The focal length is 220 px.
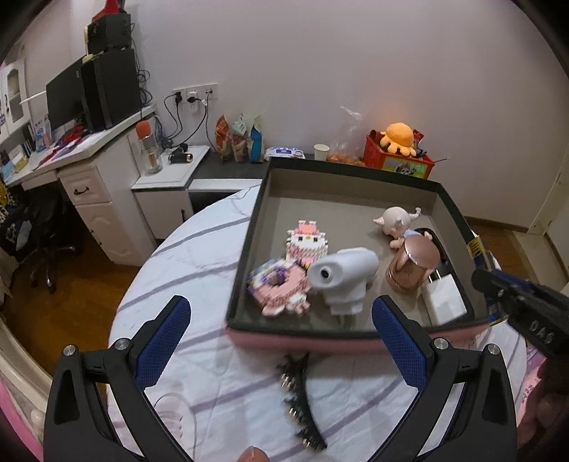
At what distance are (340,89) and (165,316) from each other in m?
1.121

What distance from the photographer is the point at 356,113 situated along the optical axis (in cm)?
81.5

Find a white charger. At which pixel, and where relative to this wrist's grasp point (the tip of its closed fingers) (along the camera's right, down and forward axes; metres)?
[445,295], offset (0.178, 0.031, 0.048)

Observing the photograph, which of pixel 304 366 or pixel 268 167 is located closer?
pixel 304 366

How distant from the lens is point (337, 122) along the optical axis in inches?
38.17

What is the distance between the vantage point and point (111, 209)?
0.747 m

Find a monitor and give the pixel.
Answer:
(64, 96)

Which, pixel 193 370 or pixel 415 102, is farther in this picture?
pixel 415 102

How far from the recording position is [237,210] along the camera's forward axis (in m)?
0.302

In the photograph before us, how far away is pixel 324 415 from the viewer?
13.3 centimetres

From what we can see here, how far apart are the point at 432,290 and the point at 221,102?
1.135m

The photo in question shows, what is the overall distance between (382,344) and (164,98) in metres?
1.312

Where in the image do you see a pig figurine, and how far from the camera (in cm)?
(395, 220), 24.3 cm

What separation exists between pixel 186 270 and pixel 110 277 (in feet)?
4.009

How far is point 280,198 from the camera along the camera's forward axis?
1.048 ft

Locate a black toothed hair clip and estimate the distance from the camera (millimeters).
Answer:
[299, 391], 143 millimeters

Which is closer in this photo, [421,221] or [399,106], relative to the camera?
[421,221]

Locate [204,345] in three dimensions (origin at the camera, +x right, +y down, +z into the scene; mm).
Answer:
(-68, 102, 173)

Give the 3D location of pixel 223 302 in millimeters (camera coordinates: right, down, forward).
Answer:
(-56, 69, 206)

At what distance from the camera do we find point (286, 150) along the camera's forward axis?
42.20 inches

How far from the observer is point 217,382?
151mm

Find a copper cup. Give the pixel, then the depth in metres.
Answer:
(413, 263), 0.180 metres
